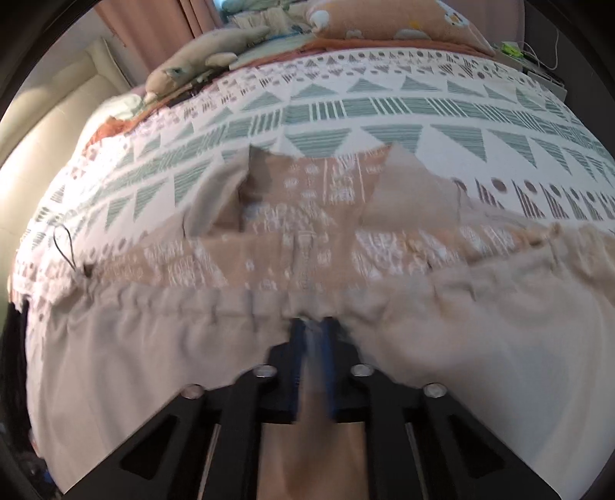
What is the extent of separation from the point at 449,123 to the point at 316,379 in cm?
28.7

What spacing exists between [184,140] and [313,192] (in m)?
0.297

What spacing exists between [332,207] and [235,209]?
0.070 m

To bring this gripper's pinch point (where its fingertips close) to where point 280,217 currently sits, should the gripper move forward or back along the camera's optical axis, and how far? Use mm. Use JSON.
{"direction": "forward", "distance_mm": 35}

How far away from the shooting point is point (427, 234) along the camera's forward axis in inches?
4.91

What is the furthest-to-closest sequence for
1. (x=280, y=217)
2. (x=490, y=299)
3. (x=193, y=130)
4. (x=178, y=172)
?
(x=193, y=130), (x=178, y=172), (x=280, y=217), (x=490, y=299)

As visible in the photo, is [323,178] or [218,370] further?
[323,178]

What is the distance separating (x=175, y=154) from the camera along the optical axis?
0.974ft

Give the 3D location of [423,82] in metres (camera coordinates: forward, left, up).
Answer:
(0.269, -0.184, 0.297)

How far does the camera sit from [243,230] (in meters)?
0.163

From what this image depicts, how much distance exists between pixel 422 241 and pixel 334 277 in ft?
0.176

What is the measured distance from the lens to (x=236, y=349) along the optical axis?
11.9 cm

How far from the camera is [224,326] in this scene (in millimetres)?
127

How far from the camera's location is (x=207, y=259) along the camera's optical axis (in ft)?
0.474

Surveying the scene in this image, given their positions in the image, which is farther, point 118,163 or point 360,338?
point 118,163

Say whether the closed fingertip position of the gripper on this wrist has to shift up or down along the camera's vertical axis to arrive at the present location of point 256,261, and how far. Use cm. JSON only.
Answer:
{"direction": "up", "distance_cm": 3.8}

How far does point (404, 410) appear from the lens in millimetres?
61

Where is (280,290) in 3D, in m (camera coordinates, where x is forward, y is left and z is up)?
(0.130, 0.017, -0.014)

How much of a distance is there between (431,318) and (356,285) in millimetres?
43

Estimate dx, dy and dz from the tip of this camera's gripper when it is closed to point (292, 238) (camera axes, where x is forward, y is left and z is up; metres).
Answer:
(0.019, 0.013, 0.053)

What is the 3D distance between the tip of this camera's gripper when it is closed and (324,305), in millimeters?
19

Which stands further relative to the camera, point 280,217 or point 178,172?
point 178,172

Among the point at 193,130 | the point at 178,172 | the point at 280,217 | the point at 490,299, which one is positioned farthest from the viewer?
the point at 193,130

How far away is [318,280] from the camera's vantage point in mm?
130

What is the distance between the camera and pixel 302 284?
13.0 centimetres

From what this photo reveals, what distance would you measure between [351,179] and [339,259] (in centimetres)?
7.5

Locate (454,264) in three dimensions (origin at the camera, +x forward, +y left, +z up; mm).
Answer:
(113, -78, 1)
